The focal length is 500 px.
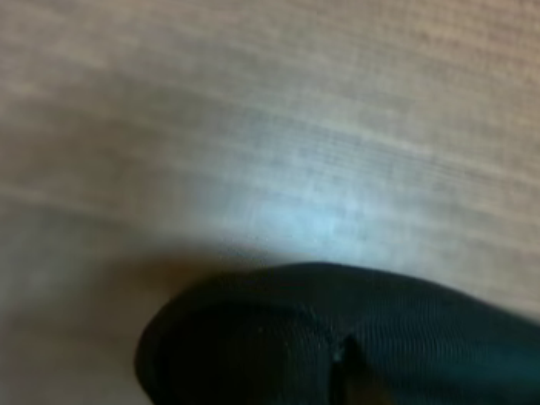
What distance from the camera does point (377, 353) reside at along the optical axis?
153mm

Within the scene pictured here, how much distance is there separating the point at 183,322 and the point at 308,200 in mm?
51

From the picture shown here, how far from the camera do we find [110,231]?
147 millimetres

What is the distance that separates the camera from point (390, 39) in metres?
0.166

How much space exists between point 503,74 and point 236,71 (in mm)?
97

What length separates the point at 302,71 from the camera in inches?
6.32

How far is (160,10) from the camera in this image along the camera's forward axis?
0.155m

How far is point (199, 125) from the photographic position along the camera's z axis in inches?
6.06

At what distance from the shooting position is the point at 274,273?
6.02 inches

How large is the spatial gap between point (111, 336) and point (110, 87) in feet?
0.234

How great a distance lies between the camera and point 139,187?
15.0 centimetres

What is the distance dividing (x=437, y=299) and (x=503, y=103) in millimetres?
75

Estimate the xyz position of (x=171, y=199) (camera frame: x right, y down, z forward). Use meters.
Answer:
(-0.029, -0.001, 0.151)

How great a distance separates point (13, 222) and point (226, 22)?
0.085 metres

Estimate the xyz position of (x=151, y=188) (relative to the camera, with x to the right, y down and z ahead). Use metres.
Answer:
(-0.034, -0.004, 0.150)

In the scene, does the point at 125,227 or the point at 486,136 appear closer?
the point at 125,227

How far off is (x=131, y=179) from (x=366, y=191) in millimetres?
72

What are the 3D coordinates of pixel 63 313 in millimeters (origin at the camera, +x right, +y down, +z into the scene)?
(-56, 30, 144)

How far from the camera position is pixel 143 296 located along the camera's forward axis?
0.148 meters

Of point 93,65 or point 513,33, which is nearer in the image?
point 93,65

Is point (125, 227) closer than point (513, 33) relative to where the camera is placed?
Yes
